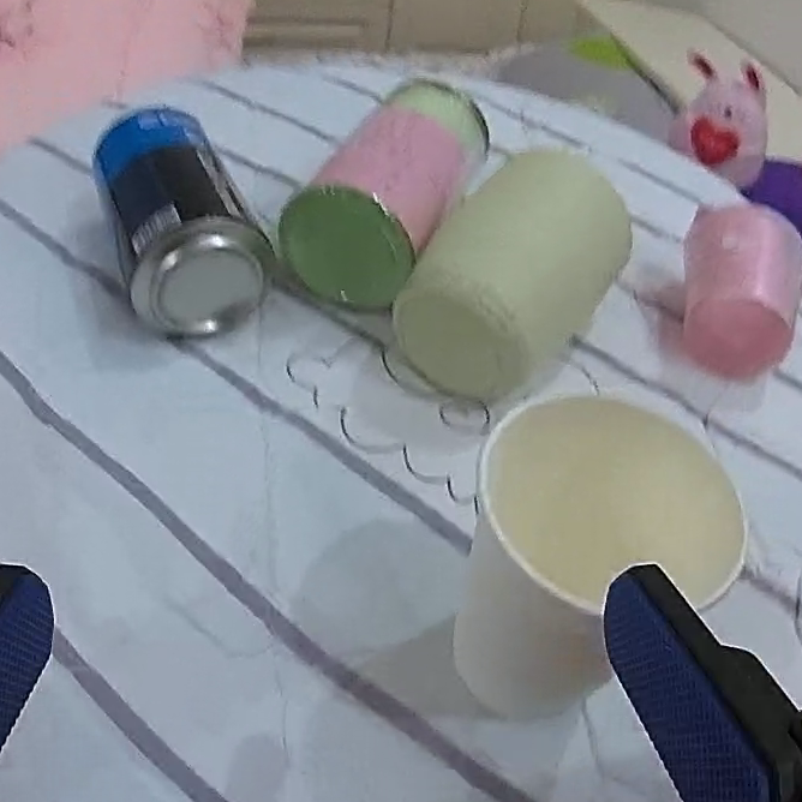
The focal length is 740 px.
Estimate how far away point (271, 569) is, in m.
0.25
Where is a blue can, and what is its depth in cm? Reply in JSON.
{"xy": [178, 221], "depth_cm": 29.4}
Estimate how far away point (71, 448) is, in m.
0.28
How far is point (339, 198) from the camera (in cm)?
31.1
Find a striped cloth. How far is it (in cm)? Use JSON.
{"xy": [161, 539], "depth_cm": 25.2}
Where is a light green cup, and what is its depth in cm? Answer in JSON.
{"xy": [513, 268], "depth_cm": 27.9}
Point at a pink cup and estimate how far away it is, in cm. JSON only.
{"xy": [742, 285], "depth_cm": 29.8}
